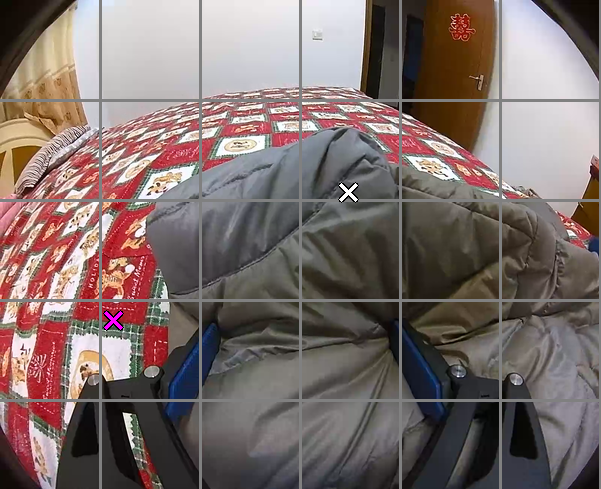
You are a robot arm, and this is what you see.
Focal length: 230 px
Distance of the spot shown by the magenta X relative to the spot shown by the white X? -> Just about 18.3 cm.
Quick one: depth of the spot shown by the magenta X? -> It's about 12.8 cm away.
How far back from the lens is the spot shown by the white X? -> The spot shown by the white X sits about 8.5 cm away.
